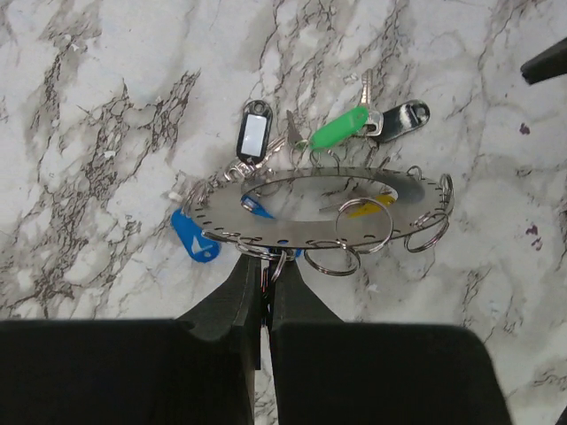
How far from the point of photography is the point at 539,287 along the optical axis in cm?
26.7

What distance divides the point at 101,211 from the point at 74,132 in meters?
0.064

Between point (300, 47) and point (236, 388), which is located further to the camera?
point (300, 47)

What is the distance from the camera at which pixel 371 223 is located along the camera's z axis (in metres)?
0.151

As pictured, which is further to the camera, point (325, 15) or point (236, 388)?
point (325, 15)

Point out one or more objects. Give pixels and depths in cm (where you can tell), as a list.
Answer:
- keyring (319, 213)
- white-faced black tag (254, 133): 26.3 cm
- green tag (338, 132): 24.7 cm
- blue tag (193, 237): 24.8 cm

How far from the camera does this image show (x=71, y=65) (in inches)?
10.34

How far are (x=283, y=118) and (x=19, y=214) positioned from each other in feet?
0.696

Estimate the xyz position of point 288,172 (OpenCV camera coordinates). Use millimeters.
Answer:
(1, -34, 263)

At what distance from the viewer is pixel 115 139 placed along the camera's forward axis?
26.2 cm

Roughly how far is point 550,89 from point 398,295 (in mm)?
202

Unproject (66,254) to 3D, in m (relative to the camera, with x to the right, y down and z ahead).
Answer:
(-0.166, 0.028, 0.258)

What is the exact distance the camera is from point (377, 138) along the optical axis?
26.5 centimetres

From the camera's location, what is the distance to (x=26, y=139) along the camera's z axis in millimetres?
260

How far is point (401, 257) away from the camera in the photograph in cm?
26.5

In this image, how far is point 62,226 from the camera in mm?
259

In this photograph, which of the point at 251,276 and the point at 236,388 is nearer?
the point at 236,388

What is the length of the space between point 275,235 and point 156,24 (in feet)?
0.721
